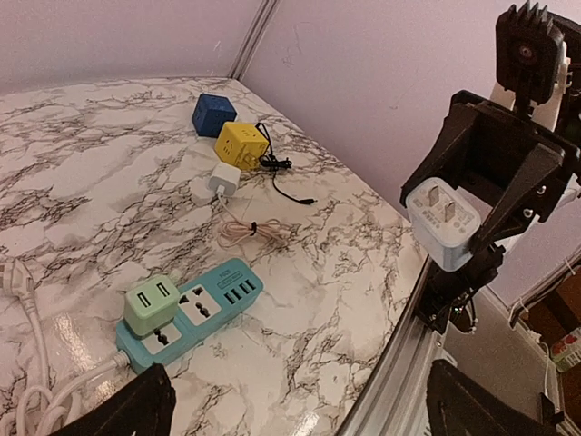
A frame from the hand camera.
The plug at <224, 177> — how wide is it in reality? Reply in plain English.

It's about 4.0 cm across.

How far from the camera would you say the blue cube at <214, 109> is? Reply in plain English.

About 49.1 cm.

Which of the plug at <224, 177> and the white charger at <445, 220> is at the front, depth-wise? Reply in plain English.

The white charger is closest.

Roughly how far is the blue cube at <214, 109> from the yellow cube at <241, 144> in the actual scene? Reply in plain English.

My estimate is 9.8 cm.

